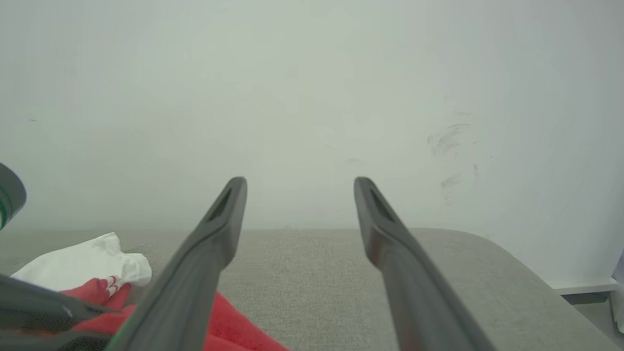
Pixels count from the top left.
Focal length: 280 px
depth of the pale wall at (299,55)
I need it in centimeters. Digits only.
48.9
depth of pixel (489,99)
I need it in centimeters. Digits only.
53.6
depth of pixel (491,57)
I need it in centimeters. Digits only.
50.9
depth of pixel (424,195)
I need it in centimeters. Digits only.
60.0
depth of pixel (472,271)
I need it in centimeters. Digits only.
35.5
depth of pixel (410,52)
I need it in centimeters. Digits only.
49.8
